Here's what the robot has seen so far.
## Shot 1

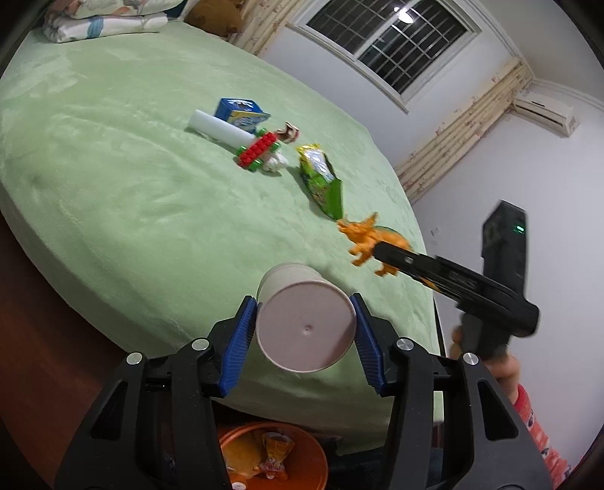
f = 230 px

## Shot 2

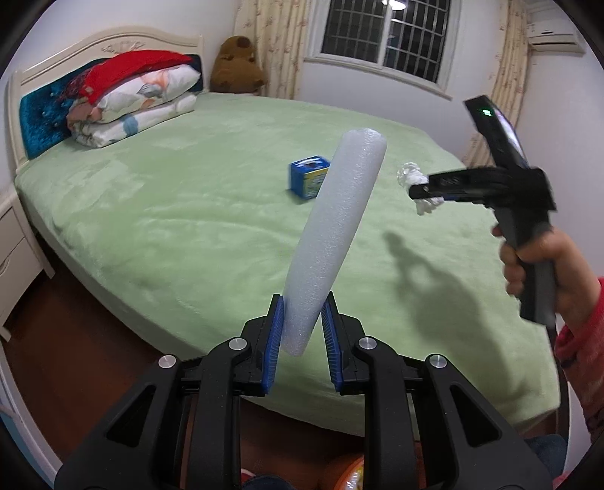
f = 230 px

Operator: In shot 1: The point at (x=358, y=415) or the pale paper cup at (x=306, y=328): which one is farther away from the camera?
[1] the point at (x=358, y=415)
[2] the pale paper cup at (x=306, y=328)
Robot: 1
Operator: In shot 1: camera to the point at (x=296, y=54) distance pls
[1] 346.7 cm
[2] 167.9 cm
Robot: 2
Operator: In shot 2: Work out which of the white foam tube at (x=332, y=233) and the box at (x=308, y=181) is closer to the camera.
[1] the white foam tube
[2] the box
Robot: 1
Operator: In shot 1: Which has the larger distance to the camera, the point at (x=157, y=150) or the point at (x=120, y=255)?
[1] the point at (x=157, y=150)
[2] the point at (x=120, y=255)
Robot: 1
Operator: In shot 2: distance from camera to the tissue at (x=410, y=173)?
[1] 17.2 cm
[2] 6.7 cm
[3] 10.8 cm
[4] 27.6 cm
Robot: 4
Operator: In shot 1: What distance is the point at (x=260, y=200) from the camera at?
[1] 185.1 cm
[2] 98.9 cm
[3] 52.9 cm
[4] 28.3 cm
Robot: 4
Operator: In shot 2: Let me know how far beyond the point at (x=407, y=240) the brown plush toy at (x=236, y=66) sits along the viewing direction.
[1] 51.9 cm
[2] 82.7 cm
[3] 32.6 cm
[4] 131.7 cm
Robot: 4
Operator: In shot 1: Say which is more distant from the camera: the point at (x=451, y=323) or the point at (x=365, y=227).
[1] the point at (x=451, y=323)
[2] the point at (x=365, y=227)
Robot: 1
